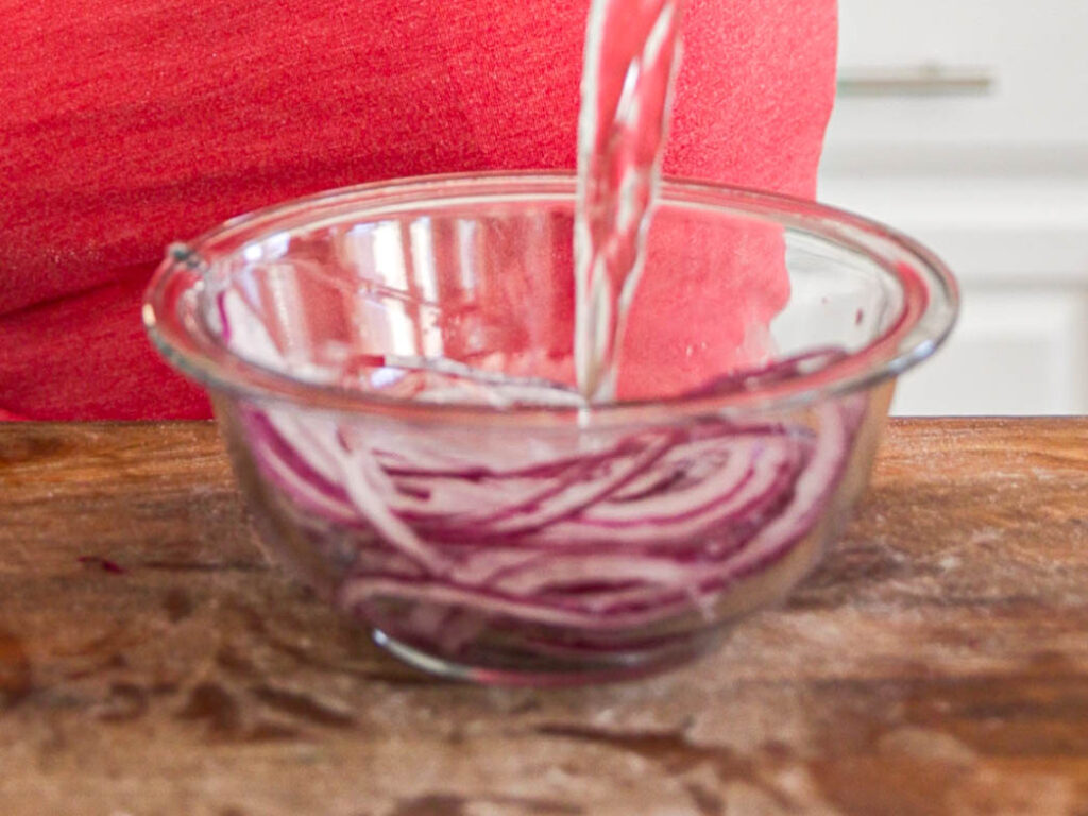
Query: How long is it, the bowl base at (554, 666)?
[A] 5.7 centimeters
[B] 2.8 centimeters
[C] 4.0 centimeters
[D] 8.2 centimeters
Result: [D]
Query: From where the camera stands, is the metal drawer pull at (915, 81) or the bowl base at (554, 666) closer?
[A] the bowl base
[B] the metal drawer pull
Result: [A]
